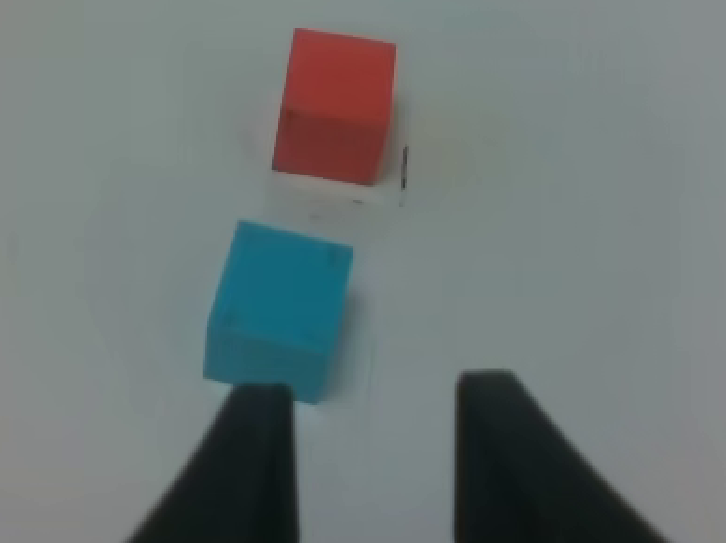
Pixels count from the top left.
Tell me the width of the red block at pixel 336,99 in the real world. [mm] Just the number.
Answer: 39
